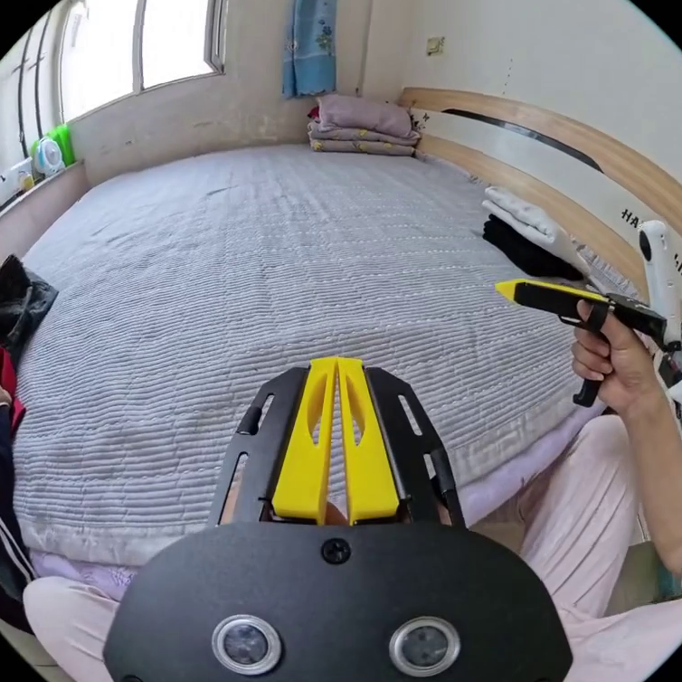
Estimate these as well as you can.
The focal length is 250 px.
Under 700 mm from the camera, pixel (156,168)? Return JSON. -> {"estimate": false}
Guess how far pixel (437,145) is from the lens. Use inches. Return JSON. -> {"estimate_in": 53.2}
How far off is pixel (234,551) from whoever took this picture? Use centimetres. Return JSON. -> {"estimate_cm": 4.2}
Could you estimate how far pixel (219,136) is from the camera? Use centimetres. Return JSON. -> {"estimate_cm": 144.6}
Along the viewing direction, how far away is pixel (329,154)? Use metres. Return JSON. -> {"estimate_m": 1.376}
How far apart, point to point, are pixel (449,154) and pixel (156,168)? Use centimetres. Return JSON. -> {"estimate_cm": 199.8}
